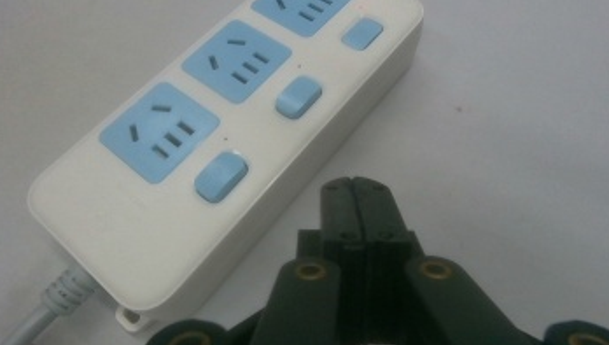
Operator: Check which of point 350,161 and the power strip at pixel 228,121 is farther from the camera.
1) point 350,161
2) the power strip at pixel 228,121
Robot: 1
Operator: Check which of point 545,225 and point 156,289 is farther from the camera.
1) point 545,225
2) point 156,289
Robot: 1
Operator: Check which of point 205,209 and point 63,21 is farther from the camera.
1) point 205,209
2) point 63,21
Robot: 2
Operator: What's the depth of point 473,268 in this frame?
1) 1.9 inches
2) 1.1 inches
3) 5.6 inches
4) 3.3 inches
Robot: 3
